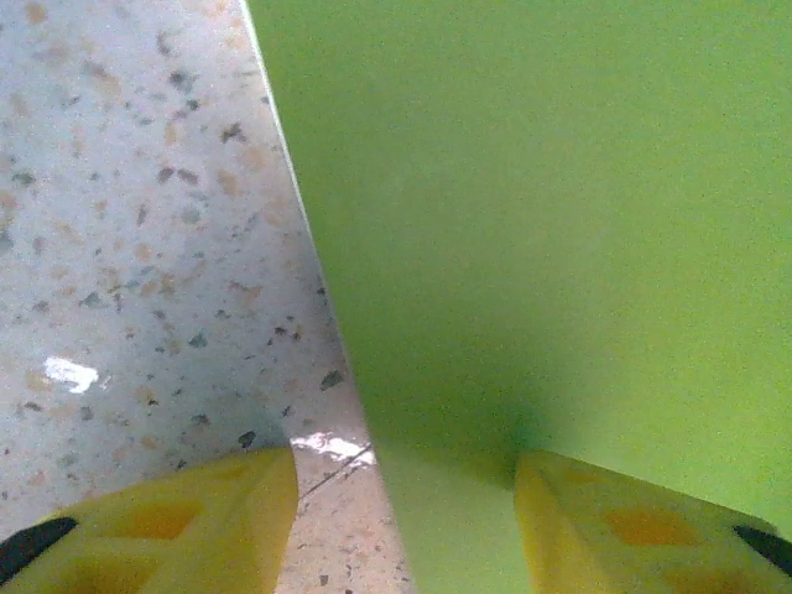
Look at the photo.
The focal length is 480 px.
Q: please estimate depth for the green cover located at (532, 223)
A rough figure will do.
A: 8 centimetres
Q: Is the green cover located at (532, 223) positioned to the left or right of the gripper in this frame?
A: Right
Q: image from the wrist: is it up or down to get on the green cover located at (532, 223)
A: Up
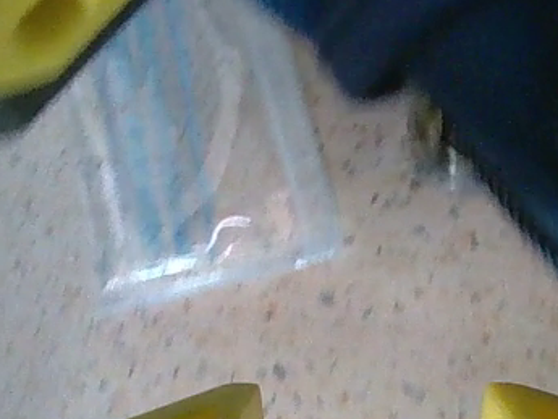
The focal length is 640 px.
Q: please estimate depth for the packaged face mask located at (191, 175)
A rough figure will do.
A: 19 centimetres
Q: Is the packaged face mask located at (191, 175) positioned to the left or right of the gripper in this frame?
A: Left
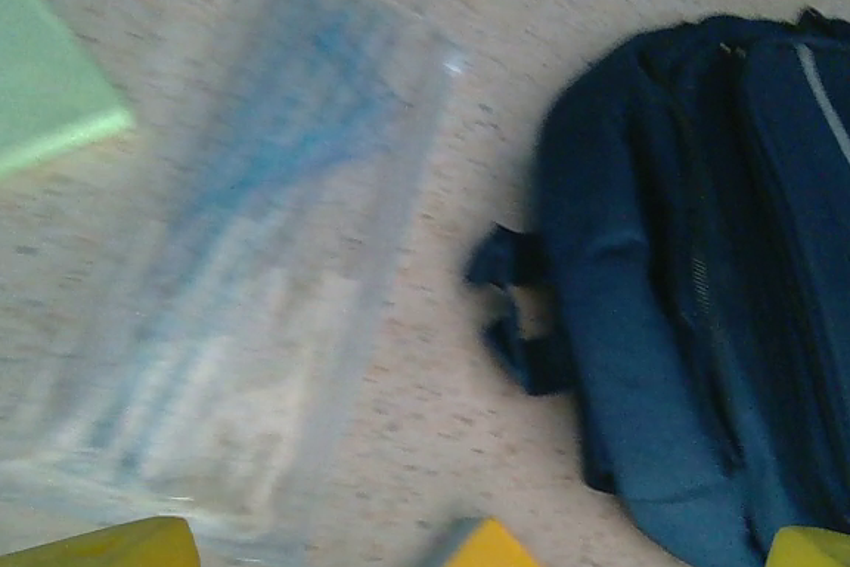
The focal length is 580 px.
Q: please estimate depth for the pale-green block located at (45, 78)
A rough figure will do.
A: 18 centimetres
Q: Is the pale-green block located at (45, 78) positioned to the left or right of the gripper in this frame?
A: Left
